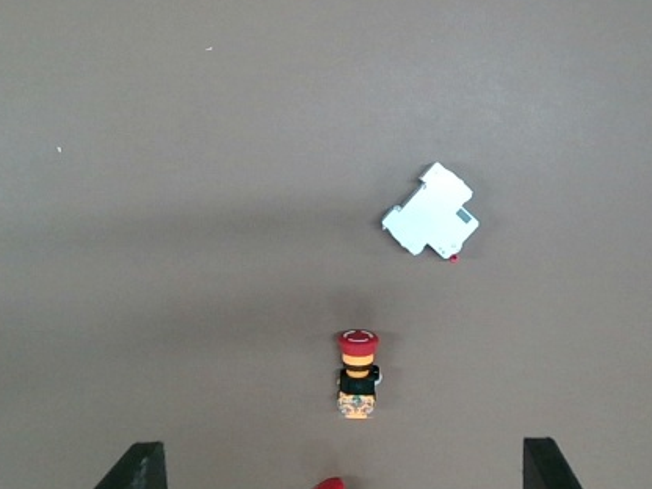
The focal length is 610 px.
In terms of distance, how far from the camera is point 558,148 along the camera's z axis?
546mm

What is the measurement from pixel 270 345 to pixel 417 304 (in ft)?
0.480

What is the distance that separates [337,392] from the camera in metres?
0.593

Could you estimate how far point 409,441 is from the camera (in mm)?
594

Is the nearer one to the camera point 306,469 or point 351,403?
point 351,403

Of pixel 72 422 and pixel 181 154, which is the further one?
pixel 72 422

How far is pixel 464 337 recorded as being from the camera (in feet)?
1.892

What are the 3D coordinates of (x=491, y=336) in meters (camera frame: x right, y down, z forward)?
(0.160, 0.088, 0.574)

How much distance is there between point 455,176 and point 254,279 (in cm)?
21.1

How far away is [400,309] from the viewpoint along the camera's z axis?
578mm

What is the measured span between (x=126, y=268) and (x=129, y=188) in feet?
0.248

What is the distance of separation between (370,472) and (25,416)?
1.115 feet

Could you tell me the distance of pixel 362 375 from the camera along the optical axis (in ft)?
1.848

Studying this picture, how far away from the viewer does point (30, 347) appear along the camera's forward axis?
60.9cm

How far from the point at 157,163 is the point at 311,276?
17.6cm

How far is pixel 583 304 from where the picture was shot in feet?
1.848

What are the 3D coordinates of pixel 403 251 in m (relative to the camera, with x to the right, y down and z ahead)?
(0.074, 0.006, 0.570)

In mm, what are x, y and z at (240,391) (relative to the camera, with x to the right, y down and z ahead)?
(-81, 141, 600)

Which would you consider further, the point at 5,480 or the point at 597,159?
the point at 5,480

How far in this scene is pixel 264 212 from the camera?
575mm

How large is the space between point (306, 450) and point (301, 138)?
30.3 centimetres
